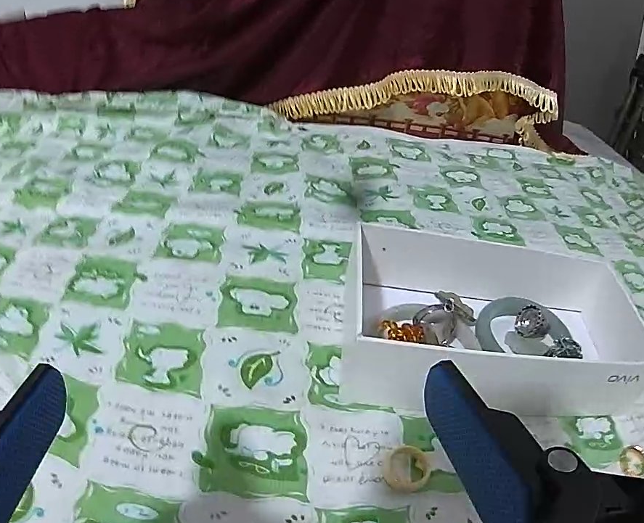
Prompt: Say the depth of point (560, 457).
Response: It's 7.3 cm away.

Prompt: What's nearer the camera in this picture, point (351, 41) or point (595, 366)?
Response: The nearer one is point (595, 366).

Prompt: Based on this photo, what's the distance between point (319, 241) and point (560, 457)?
Response: Somewhere around 24.8 cm.

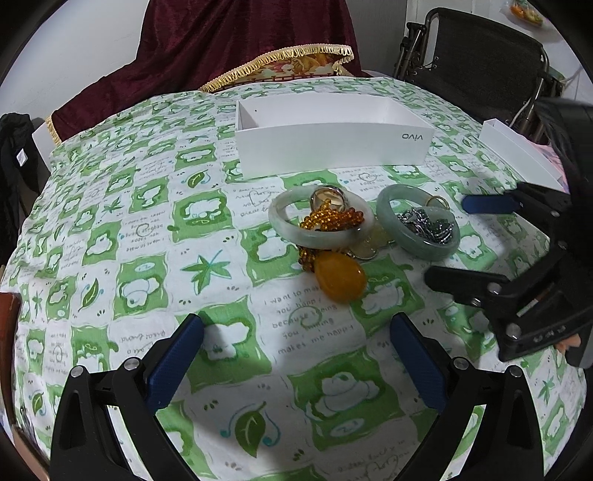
Prompt: Say the depth of point (206, 66).
Response: It's 32.3 cm away.

Prompt: What's nearer the camera in this picture, point (305, 251) or point (221, 106)?
Response: The nearer one is point (305, 251).

Prompt: Based on this photo, what's the distance between point (471, 208) and point (305, 251)?
Response: Somewhere around 16.2 cm.

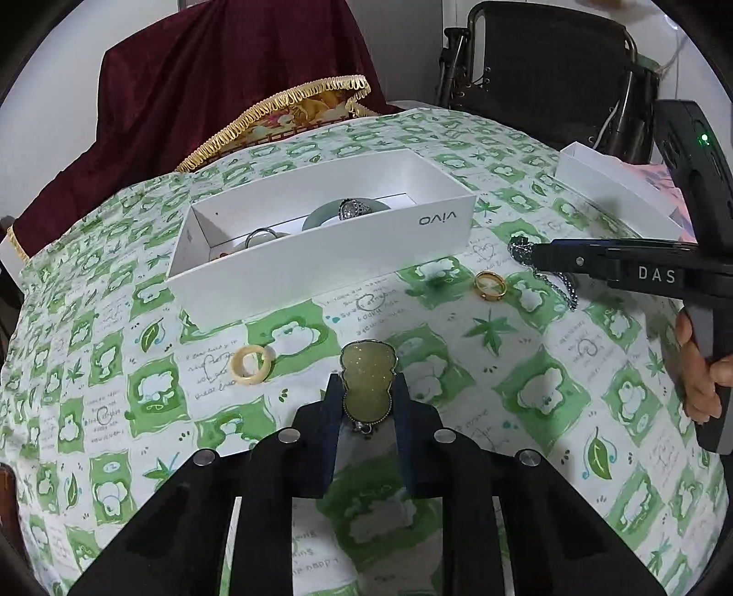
Prompt: Say the depth of point (516, 103).
Response: It's 49.6 cm away.

Prompt: What's nearer the camera in this picture, point (455, 536) or point (360, 222)?
Response: The nearer one is point (455, 536).

Prompt: Based on this photo, what's the distance between point (554, 357) and point (455, 536)?
Response: Somewhere around 12.3 cm.

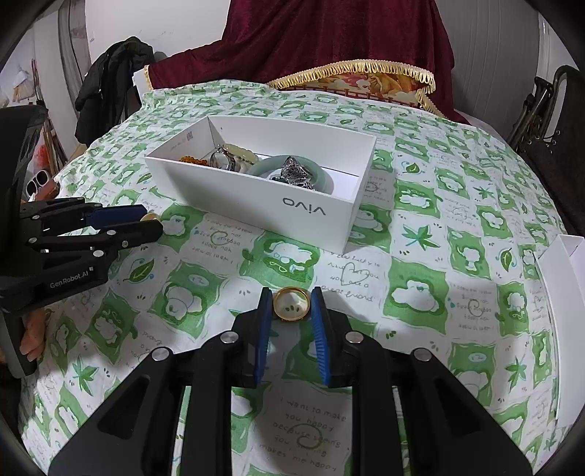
Prompt: Say the depth of point (468, 245).
Response: It's 14.0 cm away.

Prompt: What's nearer the camera in this picture, point (207, 242) or point (231, 102)?
Response: The nearer one is point (207, 242).

Prompt: Based on this photo, what's the distance between point (187, 181) and point (207, 242)?
Response: Somewhere around 5.2 cm.

